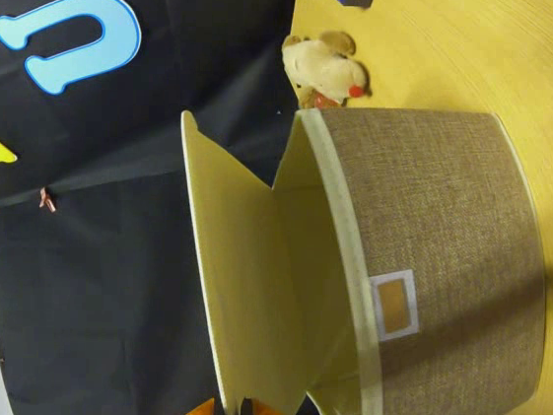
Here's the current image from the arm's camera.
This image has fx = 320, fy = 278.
[request] how far is it the spot at (399, 84) to the spot at (28, 308)
Use millimeters. Answer in a sentence.
[reply] The distance is about 1335 mm.
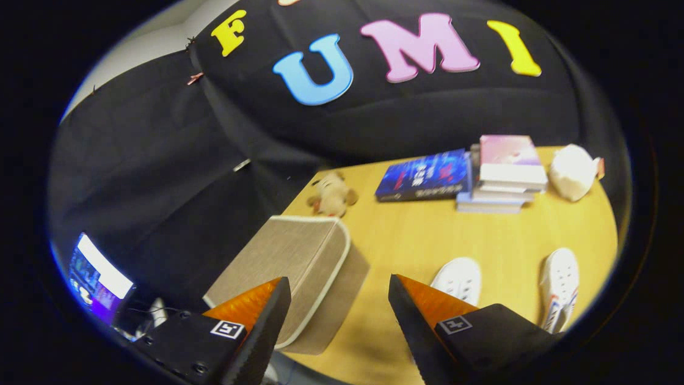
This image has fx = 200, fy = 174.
[request] how far is it the spot at (270, 195) to the spot at (425, 253)
Use millimeters. Answer in a sentence.
[reply] The distance is about 1022 mm.
